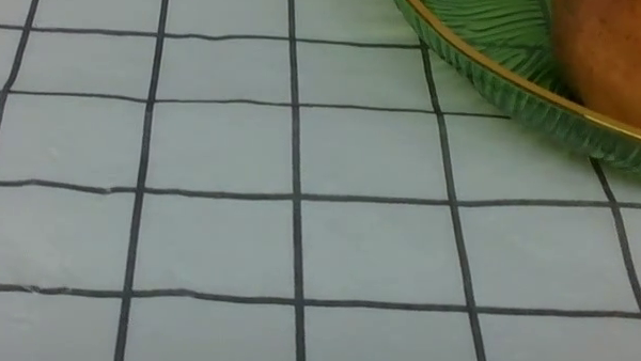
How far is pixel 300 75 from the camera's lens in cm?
32.9

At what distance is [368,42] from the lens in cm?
34.6

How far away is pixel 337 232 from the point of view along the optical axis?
0.920 feet

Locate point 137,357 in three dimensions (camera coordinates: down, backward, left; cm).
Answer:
(4.5, -24.3, 4.7)

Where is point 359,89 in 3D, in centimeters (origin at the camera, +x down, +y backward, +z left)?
(-3.1, -32.7, -1.3)

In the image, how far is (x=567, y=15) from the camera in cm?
30.7

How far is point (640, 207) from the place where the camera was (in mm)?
300

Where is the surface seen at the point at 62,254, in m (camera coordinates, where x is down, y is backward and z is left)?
(0.021, -0.264, 0.072)

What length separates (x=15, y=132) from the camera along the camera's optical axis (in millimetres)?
296

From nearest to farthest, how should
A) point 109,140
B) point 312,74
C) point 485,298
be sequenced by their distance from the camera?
1. point 485,298
2. point 109,140
3. point 312,74

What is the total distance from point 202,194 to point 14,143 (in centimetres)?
6.2

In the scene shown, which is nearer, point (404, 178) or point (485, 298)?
point (485, 298)

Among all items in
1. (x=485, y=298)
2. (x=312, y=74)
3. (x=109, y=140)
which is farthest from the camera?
(x=312, y=74)

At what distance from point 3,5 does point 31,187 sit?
9.2cm

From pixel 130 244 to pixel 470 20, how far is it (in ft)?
0.51

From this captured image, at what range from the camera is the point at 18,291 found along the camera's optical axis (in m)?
0.25

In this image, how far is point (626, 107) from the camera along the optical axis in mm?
286

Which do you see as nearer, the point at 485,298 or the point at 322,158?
the point at 485,298

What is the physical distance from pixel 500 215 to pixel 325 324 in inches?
2.70

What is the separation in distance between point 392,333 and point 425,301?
1.5cm

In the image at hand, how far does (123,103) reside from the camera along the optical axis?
1.018 ft

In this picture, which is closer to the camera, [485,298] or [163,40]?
[485,298]
